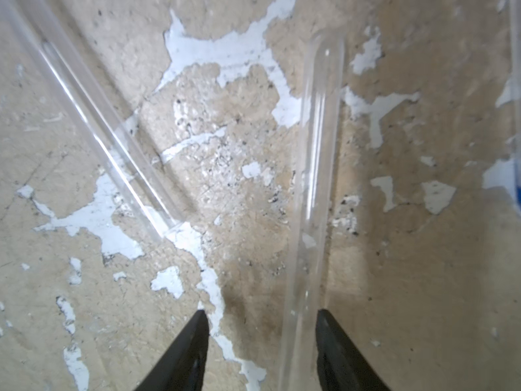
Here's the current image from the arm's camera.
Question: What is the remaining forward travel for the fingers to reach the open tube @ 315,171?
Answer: ~27 millimetres

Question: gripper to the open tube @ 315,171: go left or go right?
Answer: Right

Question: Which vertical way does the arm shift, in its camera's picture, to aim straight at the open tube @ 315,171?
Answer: Up

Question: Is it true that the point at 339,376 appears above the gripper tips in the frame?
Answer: No

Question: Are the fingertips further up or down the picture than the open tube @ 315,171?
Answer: Down

